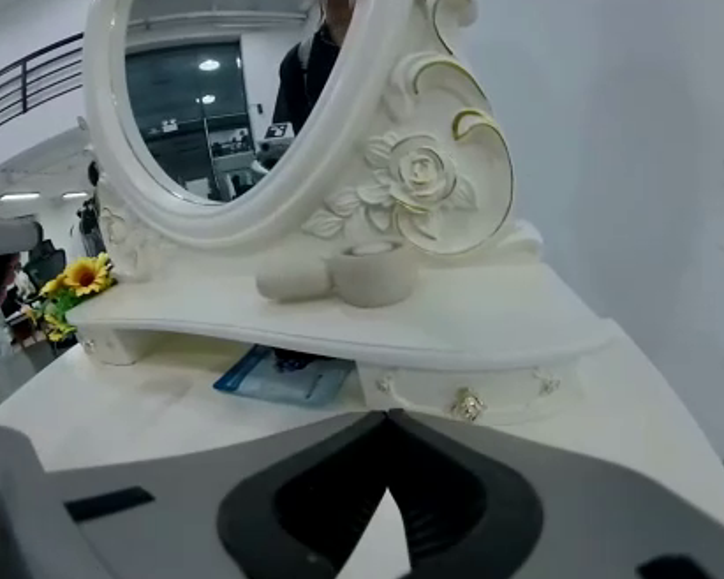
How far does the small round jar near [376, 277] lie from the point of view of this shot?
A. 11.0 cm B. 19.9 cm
B. 19.9 cm
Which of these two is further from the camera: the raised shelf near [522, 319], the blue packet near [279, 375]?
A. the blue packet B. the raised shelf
A. the blue packet
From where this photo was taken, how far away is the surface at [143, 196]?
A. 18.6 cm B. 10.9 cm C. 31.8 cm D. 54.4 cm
C. 31.8 cm
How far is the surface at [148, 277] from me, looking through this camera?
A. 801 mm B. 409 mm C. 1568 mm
B. 409 mm
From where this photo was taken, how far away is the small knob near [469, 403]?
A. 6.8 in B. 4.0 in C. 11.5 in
A. 6.8 in
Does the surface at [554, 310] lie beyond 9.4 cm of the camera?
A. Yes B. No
A. Yes
